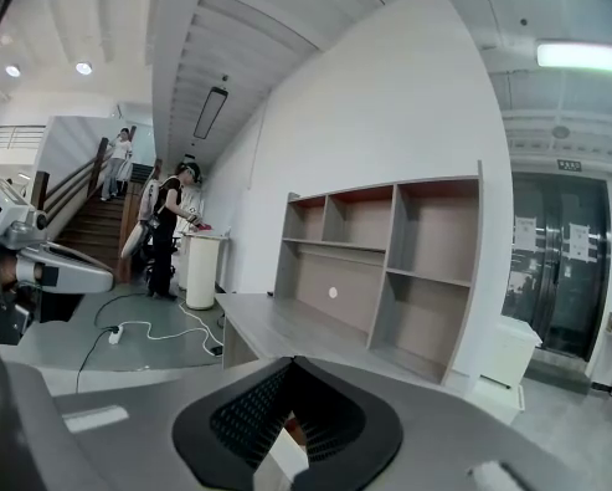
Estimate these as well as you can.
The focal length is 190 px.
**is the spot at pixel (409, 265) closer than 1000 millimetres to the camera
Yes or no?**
Yes.

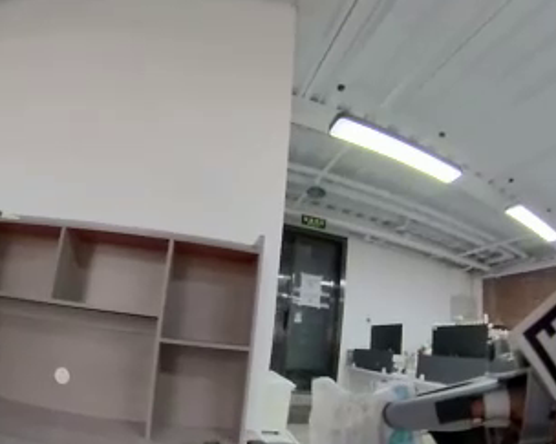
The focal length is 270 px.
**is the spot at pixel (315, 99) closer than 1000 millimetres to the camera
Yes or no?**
No.

